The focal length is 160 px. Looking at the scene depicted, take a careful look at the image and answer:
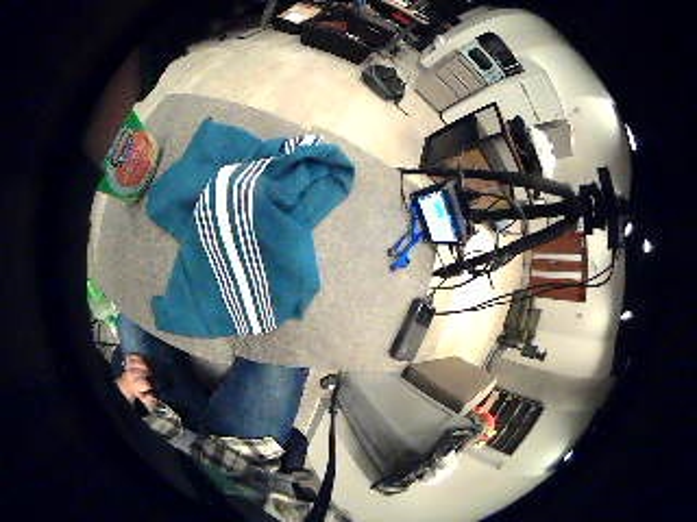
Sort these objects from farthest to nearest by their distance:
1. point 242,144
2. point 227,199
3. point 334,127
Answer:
point 334,127, point 242,144, point 227,199

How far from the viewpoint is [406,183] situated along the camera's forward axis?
1.147 ft

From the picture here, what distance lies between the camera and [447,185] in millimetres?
264

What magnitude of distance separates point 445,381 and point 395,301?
1.039m

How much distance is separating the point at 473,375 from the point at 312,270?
1567mm

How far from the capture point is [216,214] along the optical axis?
123 mm

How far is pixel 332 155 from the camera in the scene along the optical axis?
20.3 centimetres

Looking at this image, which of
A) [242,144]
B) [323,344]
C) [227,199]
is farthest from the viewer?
[323,344]

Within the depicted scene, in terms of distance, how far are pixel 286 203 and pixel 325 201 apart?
0.344 feet

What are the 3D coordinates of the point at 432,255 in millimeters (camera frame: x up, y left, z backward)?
(-10, -199, -391)

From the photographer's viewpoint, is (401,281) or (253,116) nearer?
(253,116)

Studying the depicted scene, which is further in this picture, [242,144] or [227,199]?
[242,144]

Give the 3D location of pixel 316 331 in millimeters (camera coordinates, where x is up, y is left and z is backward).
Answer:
(-139, 63, -263)

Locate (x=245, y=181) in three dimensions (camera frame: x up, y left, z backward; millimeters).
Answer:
(63, 97, -123)

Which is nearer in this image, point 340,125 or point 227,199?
point 227,199

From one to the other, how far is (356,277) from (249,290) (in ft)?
0.586

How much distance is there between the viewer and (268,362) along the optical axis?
8.78 inches

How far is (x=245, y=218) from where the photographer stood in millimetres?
132

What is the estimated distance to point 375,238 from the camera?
12.41 inches

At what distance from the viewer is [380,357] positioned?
323mm

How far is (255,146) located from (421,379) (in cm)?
137.9

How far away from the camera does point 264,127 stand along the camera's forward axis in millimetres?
213

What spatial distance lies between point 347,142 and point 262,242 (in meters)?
0.258
